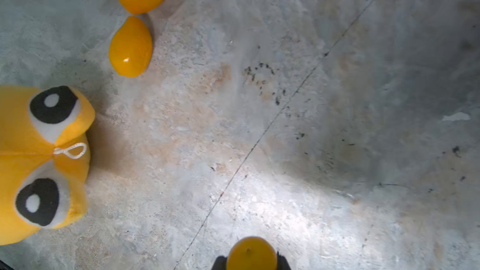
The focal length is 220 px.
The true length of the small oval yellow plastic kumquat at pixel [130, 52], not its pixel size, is 0.038 m.
